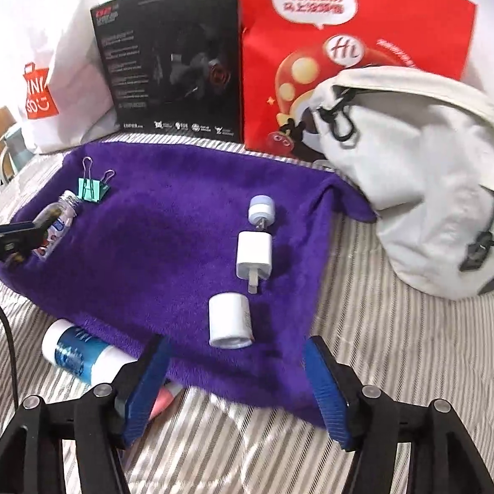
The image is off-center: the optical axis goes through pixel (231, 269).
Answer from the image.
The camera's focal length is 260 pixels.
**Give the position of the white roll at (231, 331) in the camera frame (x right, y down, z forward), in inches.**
(-0.2, 1.5, 6.3)

